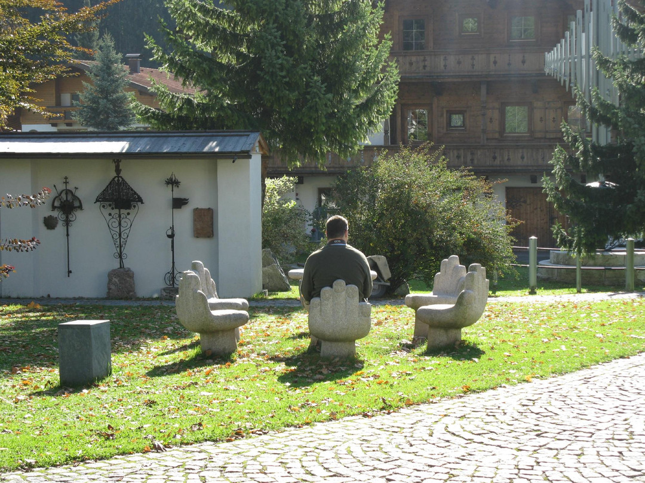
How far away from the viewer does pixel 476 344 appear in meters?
9.77

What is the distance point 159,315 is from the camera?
13.2 m

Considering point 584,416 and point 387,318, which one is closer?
point 584,416

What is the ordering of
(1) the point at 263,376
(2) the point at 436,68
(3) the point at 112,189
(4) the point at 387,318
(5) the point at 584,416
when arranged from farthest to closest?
(2) the point at 436,68
(3) the point at 112,189
(4) the point at 387,318
(1) the point at 263,376
(5) the point at 584,416

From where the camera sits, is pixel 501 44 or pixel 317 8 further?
pixel 501 44

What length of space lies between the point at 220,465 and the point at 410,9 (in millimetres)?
32615

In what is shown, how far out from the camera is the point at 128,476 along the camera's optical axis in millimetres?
5148

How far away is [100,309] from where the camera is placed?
46.0ft

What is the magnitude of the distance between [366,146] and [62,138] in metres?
17.1

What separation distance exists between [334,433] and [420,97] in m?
30.5

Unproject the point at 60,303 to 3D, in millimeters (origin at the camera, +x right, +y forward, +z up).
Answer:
(-5136, 15141, -1212)

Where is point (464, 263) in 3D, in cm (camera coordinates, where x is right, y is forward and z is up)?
(323, 1753, -50)

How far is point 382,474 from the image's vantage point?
5164 millimetres

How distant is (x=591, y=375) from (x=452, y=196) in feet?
31.5

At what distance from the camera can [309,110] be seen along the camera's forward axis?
18.4 meters

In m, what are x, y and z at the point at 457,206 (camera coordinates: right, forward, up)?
(3.02, 17.30, 0.78)

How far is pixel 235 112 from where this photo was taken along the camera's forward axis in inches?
741

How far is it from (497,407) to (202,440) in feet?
8.56

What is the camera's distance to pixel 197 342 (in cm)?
1040

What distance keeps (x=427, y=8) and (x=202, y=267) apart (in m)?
28.1

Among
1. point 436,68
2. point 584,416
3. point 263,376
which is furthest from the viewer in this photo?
point 436,68

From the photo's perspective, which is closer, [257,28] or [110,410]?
[110,410]

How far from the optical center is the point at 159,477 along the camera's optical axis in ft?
16.8
